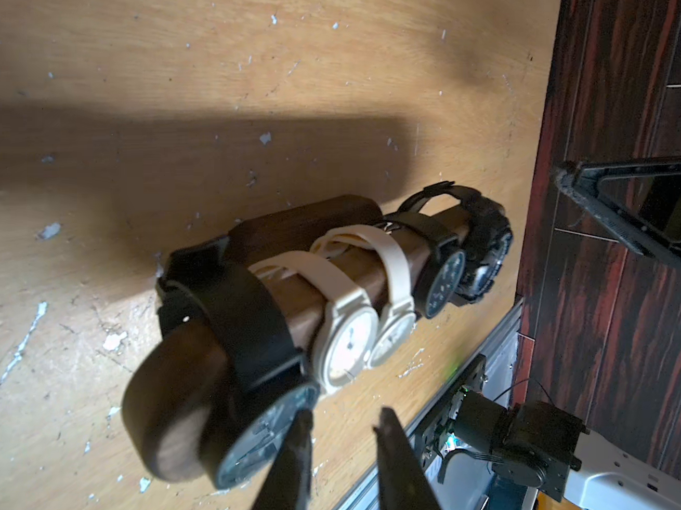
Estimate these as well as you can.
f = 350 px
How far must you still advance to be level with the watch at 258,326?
Around 1.9 cm
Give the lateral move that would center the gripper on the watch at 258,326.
2.4 cm left
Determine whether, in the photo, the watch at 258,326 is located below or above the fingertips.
Above
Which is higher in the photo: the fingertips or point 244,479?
The fingertips
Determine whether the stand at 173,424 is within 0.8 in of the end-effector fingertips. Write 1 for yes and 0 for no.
0
